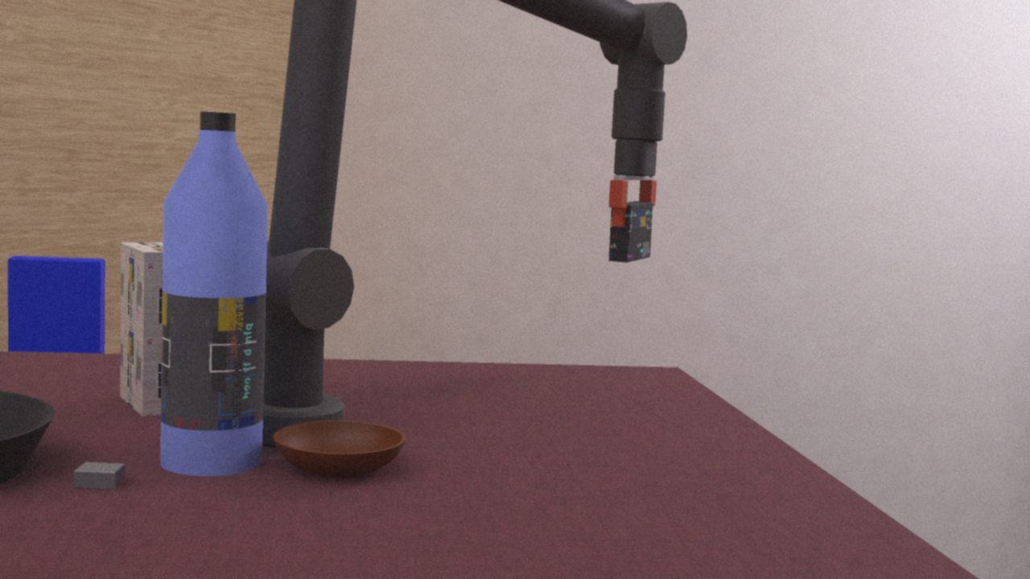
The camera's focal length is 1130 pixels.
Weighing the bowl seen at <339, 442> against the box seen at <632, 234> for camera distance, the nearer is the bowl.
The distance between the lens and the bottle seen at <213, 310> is 95.6 cm.
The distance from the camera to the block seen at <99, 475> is 92.0 cm.
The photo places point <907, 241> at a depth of 308.1 cm.
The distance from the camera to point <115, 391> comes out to 127.1 cm.
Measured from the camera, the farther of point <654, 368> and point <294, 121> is point <654, 368>.
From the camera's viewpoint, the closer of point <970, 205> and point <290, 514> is point <290, 514>.
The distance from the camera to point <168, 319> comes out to 96.8 cm.
